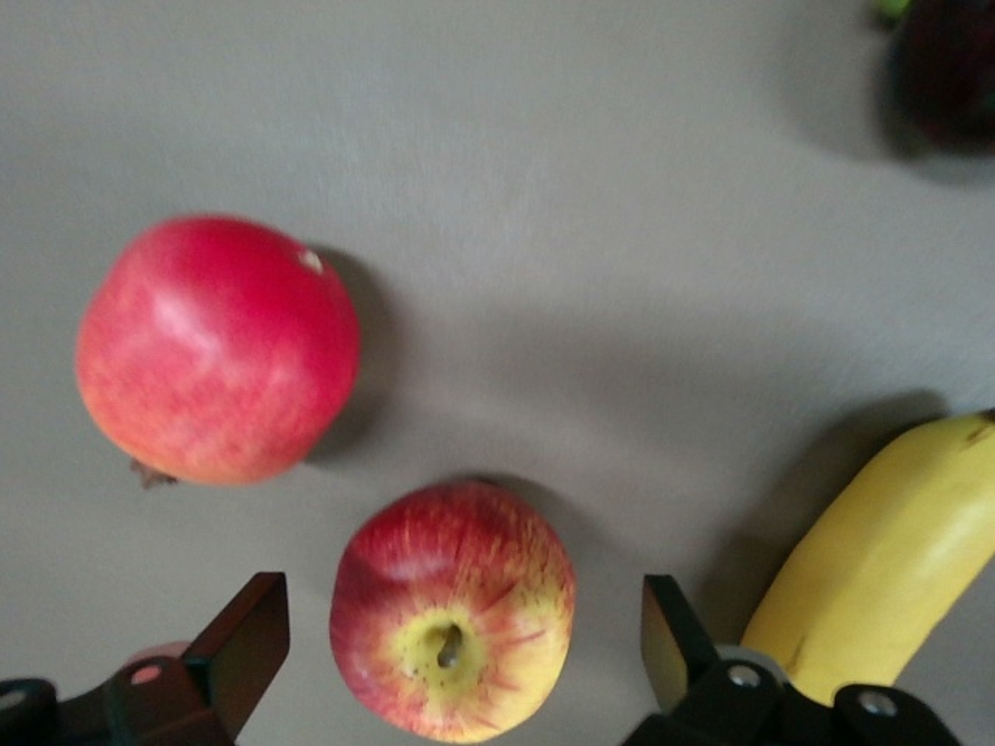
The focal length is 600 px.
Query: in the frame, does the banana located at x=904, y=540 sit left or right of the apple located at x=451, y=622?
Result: Right.
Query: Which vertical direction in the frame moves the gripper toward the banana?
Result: Up.
